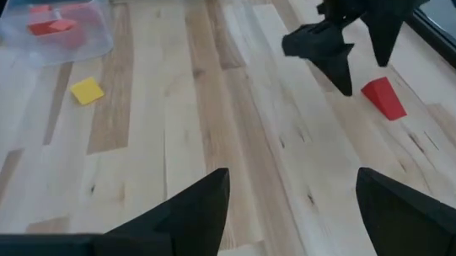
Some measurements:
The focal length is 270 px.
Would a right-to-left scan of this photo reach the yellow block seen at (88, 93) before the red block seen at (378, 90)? no
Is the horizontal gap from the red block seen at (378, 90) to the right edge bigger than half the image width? no
